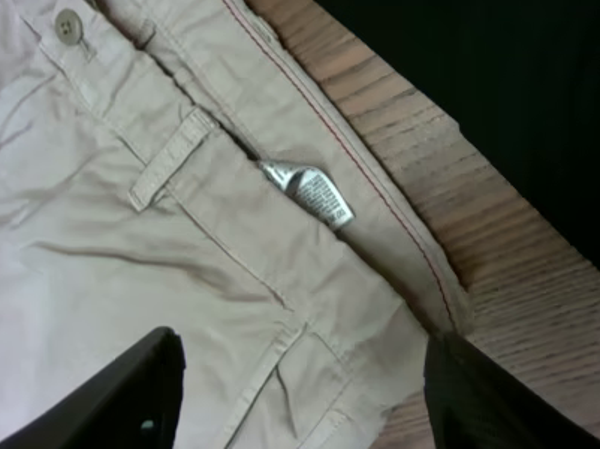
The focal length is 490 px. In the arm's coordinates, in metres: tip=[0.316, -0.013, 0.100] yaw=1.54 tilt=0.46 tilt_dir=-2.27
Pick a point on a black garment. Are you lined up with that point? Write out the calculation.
Black garment: pixel (581, 24)
Spot straight below the gripper: (401, 228)
Offset right in the image ≈ 0.056 m
Offset up in the image ≈ 0.074 m
Image right, in the arm's axes = (cos(yaw), sin(yaw)) = (cos(1.54), sin(1.54)) = (0.031, 1.000)
Image up, in the arm's axes = (-sin(yaw), cos(yaw)) = (-1.000, 0.031)
Move = offset right × image right + offset up × image up = 0.056 × (0.031, 1.000) + 0.074 × (-1.000, 0.031) = (-0.072, 0.058) m
Target = tip + move = (0.316, -0.013) + (-0.072, 0.058) = (0.244, 0.045) m
Distance to move = √((-0.072)² + 0.058²) = 0.092 m
Lined up (within 0.02 m)? 0.092 ≥ 0.02, so no
